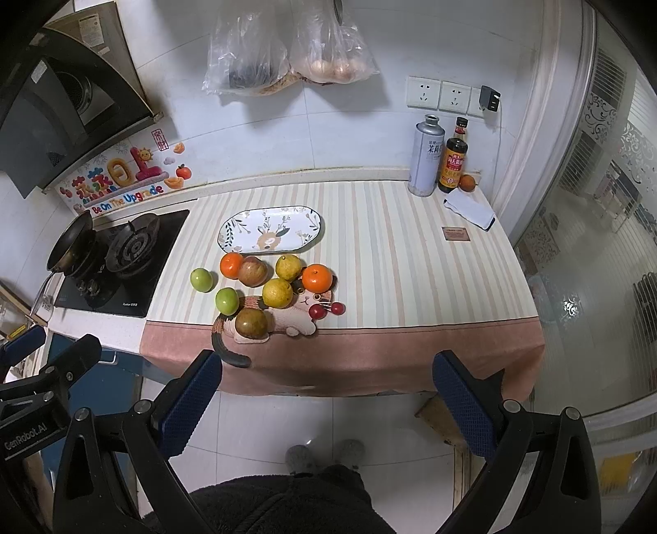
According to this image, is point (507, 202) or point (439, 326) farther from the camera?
point (507, 202)

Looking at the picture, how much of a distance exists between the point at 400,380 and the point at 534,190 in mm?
677

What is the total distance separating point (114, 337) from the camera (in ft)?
1.70

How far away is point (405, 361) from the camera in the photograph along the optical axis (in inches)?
17.64

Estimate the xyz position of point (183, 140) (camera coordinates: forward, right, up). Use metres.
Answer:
(0.602, -0.439, 0.425)

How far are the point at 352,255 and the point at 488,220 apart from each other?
418 mm

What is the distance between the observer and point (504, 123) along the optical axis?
50.4 cm

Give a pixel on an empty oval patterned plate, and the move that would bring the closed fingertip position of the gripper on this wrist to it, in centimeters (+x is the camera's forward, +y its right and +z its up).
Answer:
[271,229], offset (52.3, -14.6, 16.9)

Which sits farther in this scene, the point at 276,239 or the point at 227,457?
the point at 227,457

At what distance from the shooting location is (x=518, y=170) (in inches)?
20.29

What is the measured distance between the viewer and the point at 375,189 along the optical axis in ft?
2.35

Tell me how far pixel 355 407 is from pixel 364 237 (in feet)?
2.82

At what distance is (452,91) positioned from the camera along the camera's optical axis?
464 mm

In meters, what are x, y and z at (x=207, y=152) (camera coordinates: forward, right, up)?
(0.652, -0.369, 0.393)

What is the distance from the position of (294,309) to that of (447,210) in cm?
50.6

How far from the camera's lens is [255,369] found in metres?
0.47

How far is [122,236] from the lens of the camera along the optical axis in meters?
0.68

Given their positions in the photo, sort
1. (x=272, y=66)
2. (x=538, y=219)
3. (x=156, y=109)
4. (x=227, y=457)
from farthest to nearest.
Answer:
(x=227, y=457) > (x=538, y=219) > (x=156, y=109) > (x=272, y=66)
